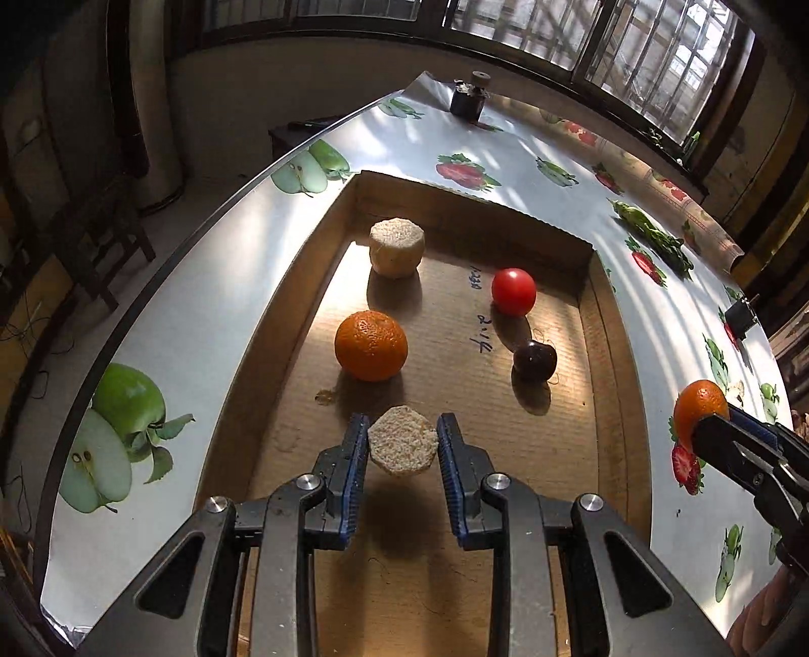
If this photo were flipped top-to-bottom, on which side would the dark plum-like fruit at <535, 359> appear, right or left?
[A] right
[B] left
[A]
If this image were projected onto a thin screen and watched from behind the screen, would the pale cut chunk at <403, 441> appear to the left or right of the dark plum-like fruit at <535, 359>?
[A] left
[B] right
[B]
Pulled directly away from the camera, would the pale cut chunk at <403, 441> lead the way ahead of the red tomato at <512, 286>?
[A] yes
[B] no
[B]
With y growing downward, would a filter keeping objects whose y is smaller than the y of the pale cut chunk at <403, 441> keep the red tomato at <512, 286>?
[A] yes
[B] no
[A]
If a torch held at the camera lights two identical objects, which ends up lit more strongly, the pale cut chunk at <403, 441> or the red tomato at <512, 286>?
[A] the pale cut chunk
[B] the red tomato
[A]
